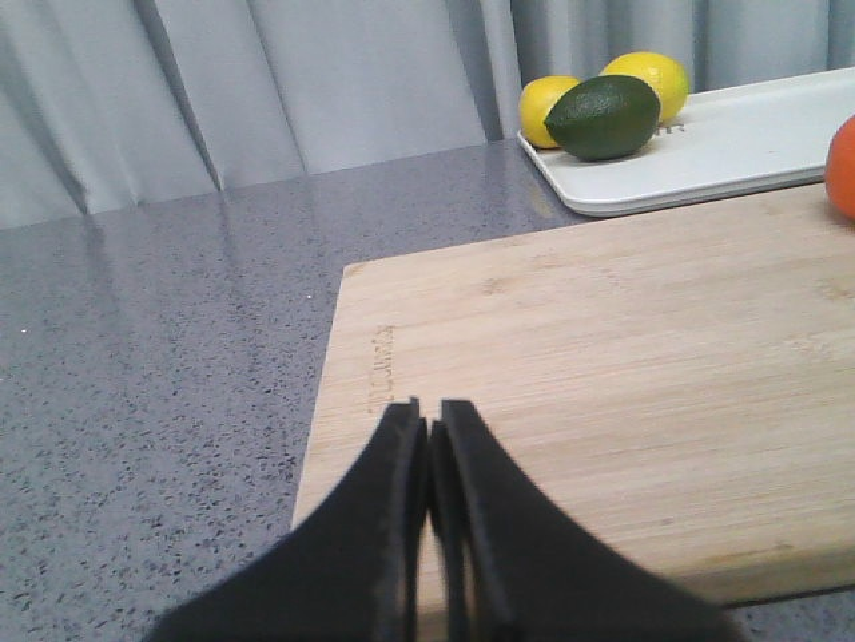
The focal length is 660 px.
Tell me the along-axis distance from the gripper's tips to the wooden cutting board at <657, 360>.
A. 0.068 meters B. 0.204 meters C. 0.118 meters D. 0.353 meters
C

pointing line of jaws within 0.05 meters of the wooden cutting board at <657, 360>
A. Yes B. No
B

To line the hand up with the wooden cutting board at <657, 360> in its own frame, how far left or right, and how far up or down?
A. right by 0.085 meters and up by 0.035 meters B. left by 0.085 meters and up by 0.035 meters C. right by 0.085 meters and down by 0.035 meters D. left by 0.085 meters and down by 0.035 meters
C

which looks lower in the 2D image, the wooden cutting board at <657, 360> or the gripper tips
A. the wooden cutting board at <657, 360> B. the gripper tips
B

